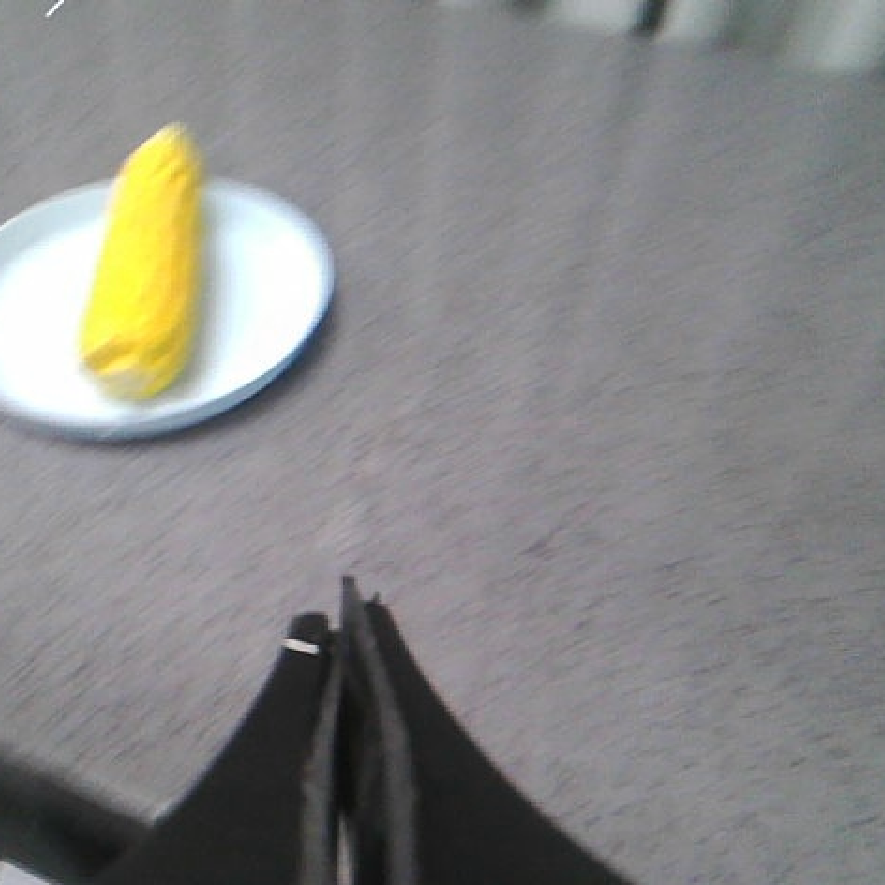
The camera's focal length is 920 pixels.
Operator: Swinging the camera to the left, is the plate seen at (259,282) lost from view later or earlier than the middle of the current shot?
1) earlier 2) later
Robot: 2
Operator: In the picture, is moving to the plate seen at (259,282) from the centre a move away from or towards the right edge?
1) towards 2) away from
Robot: 2
Operator: The corn never gets reached by a sideways scan starting at the image centre if the scan goes which way, right or left?
1) right 2) left
Robot: 1
